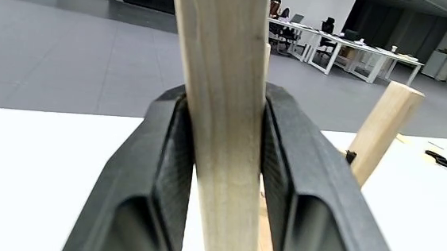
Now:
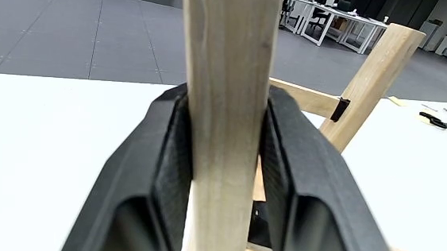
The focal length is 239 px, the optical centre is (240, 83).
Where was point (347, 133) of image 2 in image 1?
hidden
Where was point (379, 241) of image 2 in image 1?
on the gripper
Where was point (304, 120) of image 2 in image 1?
on the gripper
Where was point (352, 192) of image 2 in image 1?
on the gripper
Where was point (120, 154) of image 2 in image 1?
on the gripper
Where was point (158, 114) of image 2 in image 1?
on the gripper
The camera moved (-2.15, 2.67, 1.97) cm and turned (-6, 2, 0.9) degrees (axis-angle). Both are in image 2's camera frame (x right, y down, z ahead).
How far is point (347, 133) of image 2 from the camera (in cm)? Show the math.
Same point in image 1: hidden, so can't triangulate
Depth ≈ 20.2 cm
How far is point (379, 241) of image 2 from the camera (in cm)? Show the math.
Same point in image 1: it moves with the camera, so can't triangulate
Depth ≈ 4.6 cm
